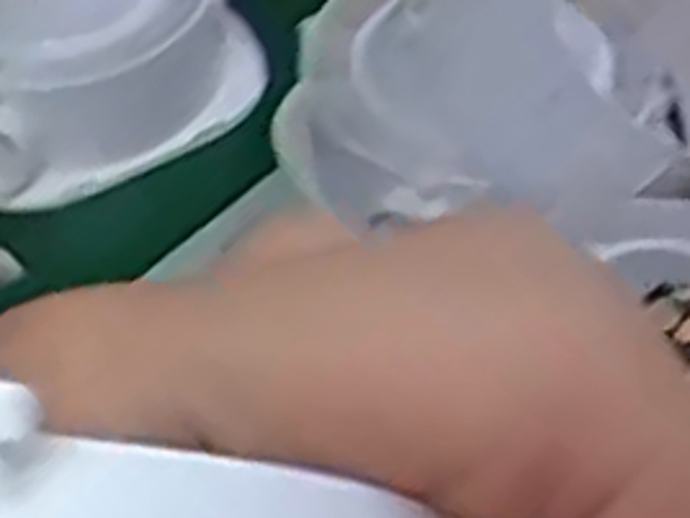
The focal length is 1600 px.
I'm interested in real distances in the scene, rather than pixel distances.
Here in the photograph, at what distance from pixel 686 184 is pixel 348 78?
0.410 feet

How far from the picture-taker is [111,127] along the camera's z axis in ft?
1.969

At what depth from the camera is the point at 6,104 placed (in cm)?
59.5

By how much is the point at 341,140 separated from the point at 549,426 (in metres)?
0.447

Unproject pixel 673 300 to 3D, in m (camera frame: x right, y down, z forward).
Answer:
(0.099, 0.012, 0.478)

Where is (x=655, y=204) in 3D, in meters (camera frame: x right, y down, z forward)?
(0.103, -0.018, 0.530)

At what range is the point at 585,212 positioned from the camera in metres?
0.539

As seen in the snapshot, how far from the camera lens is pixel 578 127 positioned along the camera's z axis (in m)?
0.526

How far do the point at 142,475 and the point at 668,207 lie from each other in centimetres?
44.6

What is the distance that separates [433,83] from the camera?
0.550 metres

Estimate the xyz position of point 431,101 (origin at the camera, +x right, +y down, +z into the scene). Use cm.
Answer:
(3.0, -5.4, 55.1)

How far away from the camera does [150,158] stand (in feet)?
2.035

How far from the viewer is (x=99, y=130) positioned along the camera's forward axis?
0.600m

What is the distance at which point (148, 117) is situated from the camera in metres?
0.605

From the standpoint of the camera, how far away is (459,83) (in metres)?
0.542
